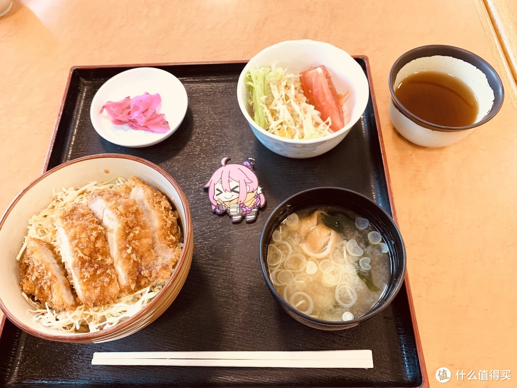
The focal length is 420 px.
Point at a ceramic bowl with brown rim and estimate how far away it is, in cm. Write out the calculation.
Position in the image: (453, 68)
Opposite edges: (389, 112), (496, 72)
Apparent size = √((496 − 389)² + (112 − 72)²) = 114 px
Real size ≈ 10.2 cm
Depth = focal length × real size / apparent size = 420 × 10.2 / 114 = 37.6 cm
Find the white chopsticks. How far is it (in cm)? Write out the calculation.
Position in the image: (238, 358)
Opposite edges: (94, 358), (373, 360)
Apparent size = √((373 − 94)² + (360 − 358)²) = 279 px
Real size ≈ 20.1 cm
Depth = focal length × real size / apparent size = 420 × 20.1 / 279 = 30.3 cm
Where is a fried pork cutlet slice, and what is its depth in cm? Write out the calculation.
Position in the image: (126, 238)
Opposite edges: (107, 188), (143, 286)
Apparent size = √((143 − 107)² + (286 − 188)²) = 104 px
Real size ≈ 7.3 cm
Depth = focal length × real size / apparent size = 420 × 7.3 / 104 = 29.5 cm
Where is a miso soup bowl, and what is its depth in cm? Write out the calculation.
Position in the image: (361, 211)
Opposite edges: (284, 201), (395, 293)
Apparent size = √((395 − 284)² + (293 − 201)²) = 144 px
Real size ≈ 10.6 cm
Depth = focal length × real size / apparent size = 420 × 10.6 / 144 = 30.9 cm
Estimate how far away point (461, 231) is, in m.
0.361
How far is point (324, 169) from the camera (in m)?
0.380
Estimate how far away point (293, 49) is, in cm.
39.1
